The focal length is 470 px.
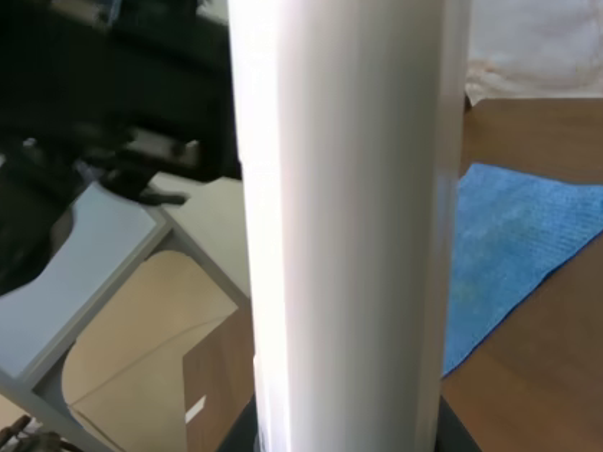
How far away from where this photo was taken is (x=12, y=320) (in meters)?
1.124

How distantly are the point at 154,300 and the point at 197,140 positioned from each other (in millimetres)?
1262

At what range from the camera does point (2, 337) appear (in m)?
1.099

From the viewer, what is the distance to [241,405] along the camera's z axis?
2.224ft

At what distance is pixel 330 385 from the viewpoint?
5.5cm

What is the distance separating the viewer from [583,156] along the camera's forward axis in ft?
1.939

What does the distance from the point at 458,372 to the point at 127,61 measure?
0.409m

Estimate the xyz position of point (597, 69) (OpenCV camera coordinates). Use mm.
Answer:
(425, -224, 644)

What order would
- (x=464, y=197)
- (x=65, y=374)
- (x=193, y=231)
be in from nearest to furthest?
(x=464, y=197)
(x=65, y=374)
(x=193, y=231)

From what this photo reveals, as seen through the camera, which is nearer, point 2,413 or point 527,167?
point 527,167

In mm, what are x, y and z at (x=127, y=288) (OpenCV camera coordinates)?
(-480, 175, 1349)

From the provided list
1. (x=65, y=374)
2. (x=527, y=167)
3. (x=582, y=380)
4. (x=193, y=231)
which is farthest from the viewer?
(x=193, y=231)

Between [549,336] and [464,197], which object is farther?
[464,197]

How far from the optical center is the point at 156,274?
142.7 centimetres

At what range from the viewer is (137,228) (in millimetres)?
1427

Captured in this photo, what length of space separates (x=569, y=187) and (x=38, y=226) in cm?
55.8

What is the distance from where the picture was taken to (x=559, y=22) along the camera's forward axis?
2.130 ft

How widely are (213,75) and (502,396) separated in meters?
0.368

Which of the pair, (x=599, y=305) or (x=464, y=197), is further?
(x=464, y=197)

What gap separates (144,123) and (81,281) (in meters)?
1.176

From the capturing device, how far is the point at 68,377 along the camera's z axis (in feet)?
3.873

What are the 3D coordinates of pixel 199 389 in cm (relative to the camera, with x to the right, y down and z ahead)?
(-16.8, 27.3, 79.3)

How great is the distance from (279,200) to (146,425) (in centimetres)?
139.9
